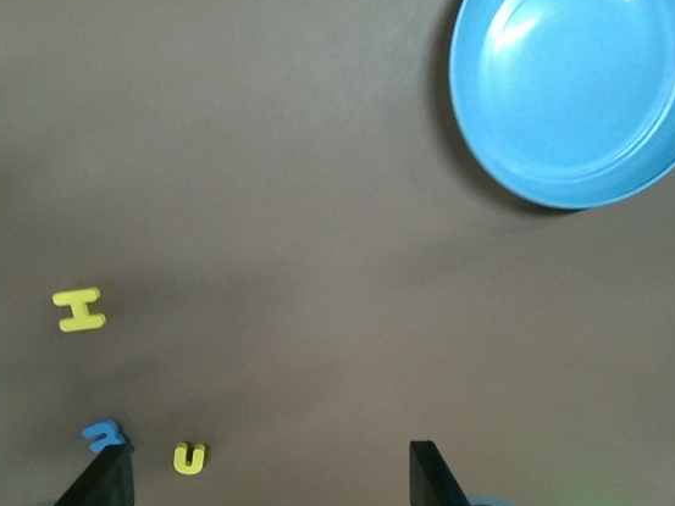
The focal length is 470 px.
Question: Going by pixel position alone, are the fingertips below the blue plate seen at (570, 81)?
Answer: yes

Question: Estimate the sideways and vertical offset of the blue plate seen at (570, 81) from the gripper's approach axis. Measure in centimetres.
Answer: right: 20.3, up: 17.9

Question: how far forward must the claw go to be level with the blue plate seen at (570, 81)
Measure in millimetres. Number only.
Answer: 190

